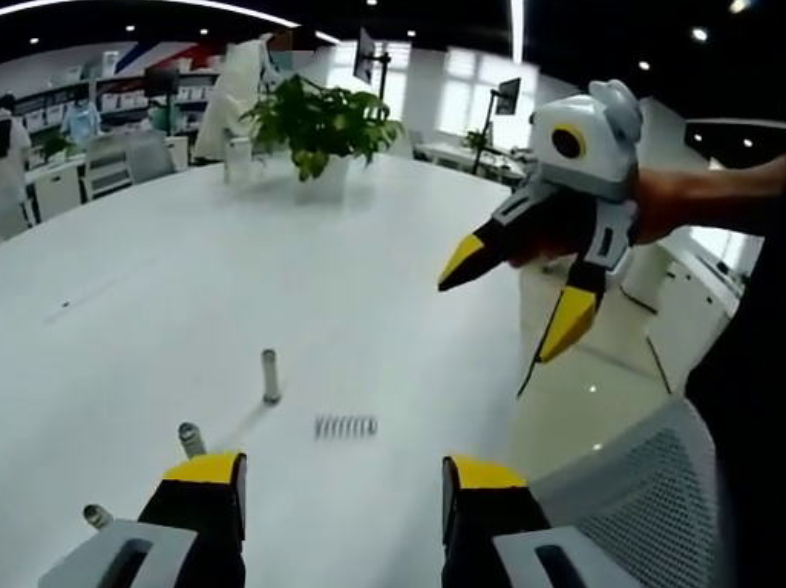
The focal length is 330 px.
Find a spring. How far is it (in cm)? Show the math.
Location: (330, 426)
Edge pixels: (316, 427), (376, 427)
Apparent size = 376 − 316 = 60 px
Real size ≈ 5.3 cm
Distance from the camera = focal length × real size / apparent size = 330 × 5.3 / 60 = 29.1 cm
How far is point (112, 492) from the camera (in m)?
0.175
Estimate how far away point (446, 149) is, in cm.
329.3
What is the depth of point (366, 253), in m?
0.570
